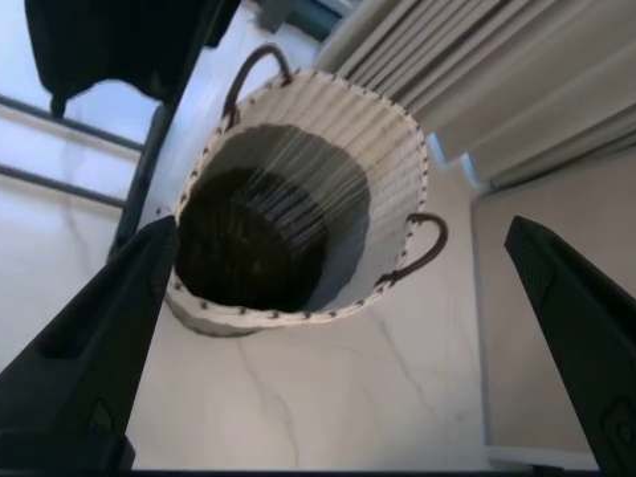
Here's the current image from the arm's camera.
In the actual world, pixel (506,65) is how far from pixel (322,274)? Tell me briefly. Approximately 738 millimetres.
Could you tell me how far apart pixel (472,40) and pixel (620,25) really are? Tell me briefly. roughly 349 millimetres
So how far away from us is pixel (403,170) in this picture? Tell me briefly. It's 811 millimetres away.
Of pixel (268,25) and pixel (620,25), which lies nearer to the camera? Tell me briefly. Pixel (620,25) is closer to the camera.
